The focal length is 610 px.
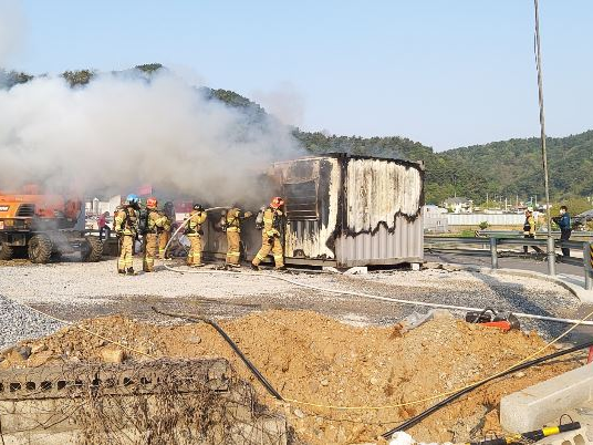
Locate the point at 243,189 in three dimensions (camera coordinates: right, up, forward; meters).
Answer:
(-1.39, 0.86, 16.19)

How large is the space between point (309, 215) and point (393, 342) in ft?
26.3

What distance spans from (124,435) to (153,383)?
434mm

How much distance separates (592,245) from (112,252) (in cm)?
1419

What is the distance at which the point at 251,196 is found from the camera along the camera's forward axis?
16.3 metres

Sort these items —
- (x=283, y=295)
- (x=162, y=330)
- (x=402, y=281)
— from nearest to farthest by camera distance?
(x=162, y=330) < (x=283, y=295) < (x=402, y=281)

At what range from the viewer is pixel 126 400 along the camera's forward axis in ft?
15.1

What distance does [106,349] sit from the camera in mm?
6054

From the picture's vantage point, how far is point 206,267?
15.8 m

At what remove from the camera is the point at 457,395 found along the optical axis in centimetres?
562

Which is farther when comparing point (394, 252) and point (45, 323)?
point (394, 252)

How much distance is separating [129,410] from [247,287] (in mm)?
7783

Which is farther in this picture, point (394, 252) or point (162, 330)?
point (394, 252)

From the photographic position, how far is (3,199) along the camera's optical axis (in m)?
16.7

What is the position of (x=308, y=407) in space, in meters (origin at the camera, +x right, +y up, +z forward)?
(0.10, -1.70, 5.68)

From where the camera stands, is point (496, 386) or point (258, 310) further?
point (258, 310)

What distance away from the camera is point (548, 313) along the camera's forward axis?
9.81 meters

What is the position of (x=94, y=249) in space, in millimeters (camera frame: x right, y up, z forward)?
(-5909, -794, 17660)

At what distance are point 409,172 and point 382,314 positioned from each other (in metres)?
7.30

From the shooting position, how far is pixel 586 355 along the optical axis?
22.3ft

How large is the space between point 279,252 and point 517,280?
548cm

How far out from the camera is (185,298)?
418 inches

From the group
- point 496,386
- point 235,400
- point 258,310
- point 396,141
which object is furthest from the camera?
point 396,141
